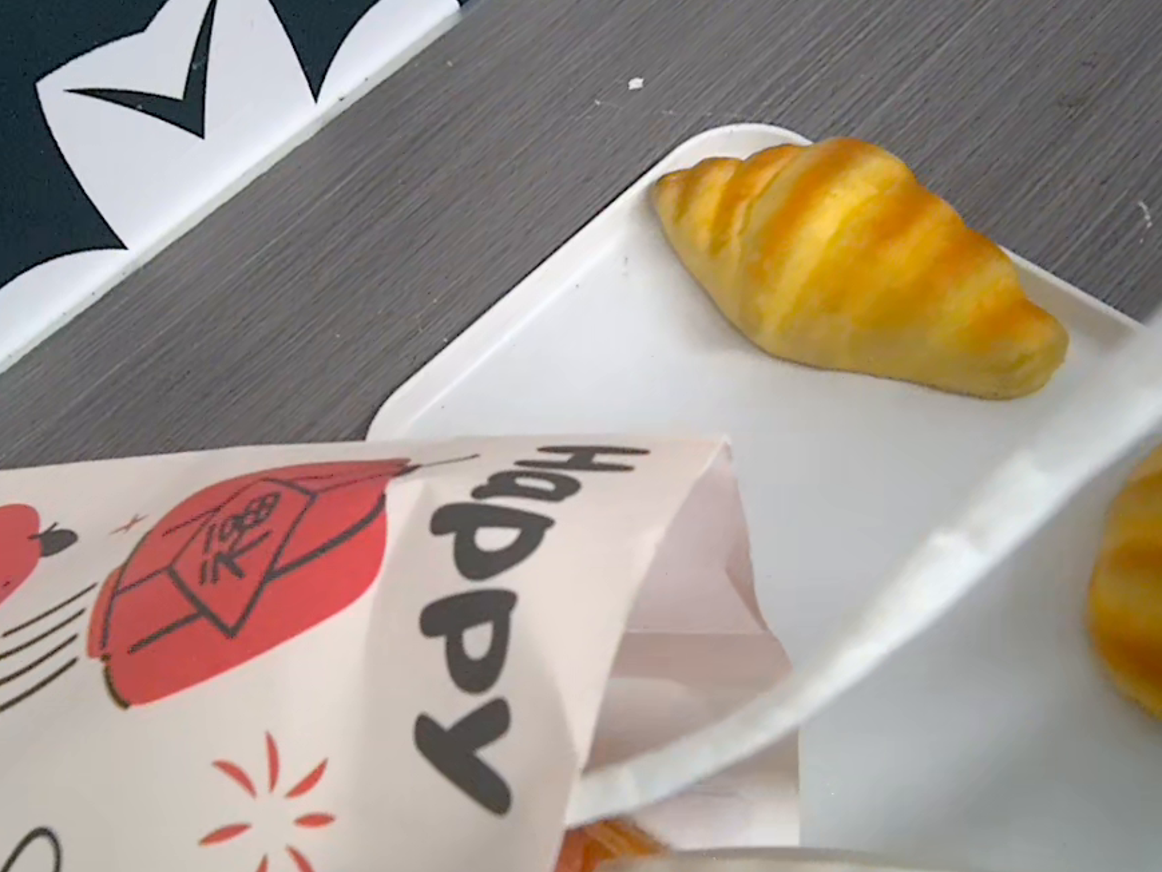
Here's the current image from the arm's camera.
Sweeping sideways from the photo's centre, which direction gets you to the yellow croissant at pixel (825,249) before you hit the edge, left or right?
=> right
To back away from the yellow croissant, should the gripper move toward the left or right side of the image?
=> left
